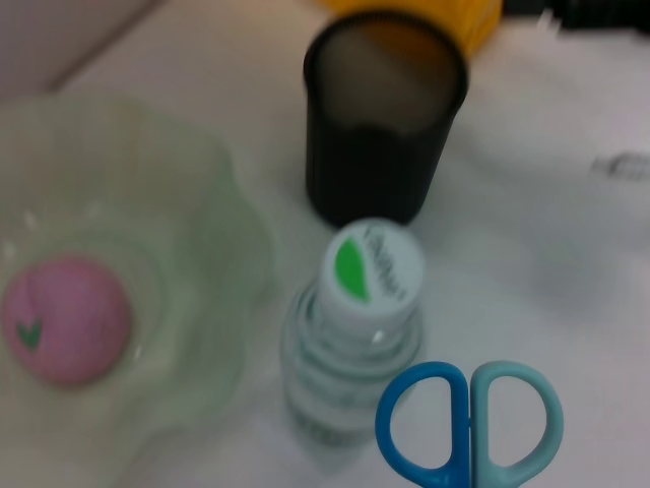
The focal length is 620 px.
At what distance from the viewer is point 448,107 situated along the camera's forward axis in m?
0.31

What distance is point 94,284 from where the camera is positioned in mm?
334

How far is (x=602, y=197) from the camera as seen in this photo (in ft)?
1.32

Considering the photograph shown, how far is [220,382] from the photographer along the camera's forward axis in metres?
0.31

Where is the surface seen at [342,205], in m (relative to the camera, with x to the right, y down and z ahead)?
(0.014, -0.024, 0.362)

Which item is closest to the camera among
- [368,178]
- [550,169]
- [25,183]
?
[368,178]

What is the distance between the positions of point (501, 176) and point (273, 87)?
16.7 centimetres

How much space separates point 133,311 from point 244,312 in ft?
0.25

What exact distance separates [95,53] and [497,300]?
322 millimetres

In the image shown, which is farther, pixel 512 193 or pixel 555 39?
pixel 555 39

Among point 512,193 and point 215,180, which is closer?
point 215,180

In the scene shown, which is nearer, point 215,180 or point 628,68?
point 215,180

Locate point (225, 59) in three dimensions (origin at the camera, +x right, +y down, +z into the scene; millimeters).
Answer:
(-66, -134, 445)

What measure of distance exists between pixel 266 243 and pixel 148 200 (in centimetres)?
9.2

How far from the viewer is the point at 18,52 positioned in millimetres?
390

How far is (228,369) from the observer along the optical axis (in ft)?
1.04

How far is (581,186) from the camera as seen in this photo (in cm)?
40.7

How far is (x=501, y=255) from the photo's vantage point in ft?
1.26

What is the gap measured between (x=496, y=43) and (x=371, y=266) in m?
0.33

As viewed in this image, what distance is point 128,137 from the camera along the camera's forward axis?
1.191 feet

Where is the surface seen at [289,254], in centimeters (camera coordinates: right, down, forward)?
(-1.8, 0.5, 38.2)

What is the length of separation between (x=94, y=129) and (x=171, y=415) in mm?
171

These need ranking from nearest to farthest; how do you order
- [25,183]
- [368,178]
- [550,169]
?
[368,178], [25,183], [550,169]
